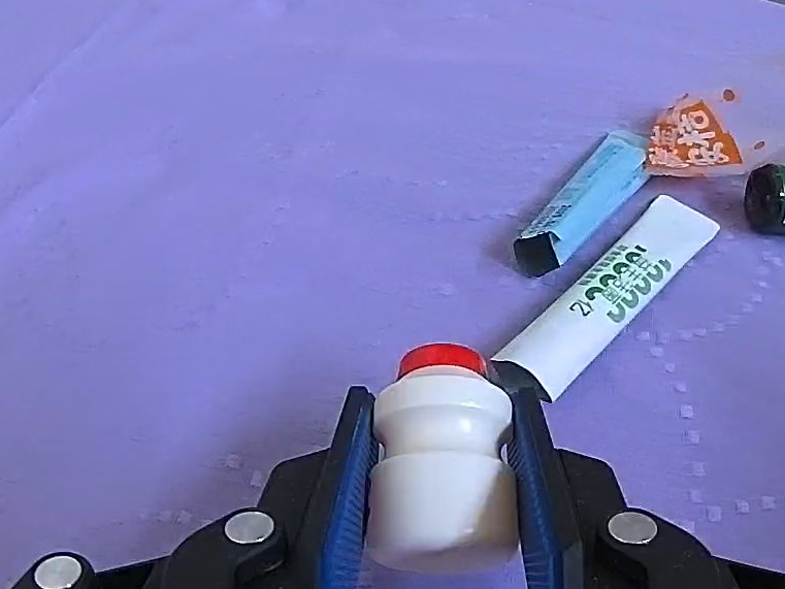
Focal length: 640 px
Can you tell whether the white tube located at (577, 327) is broader than 4 cm? Format: JSON Answer: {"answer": false}
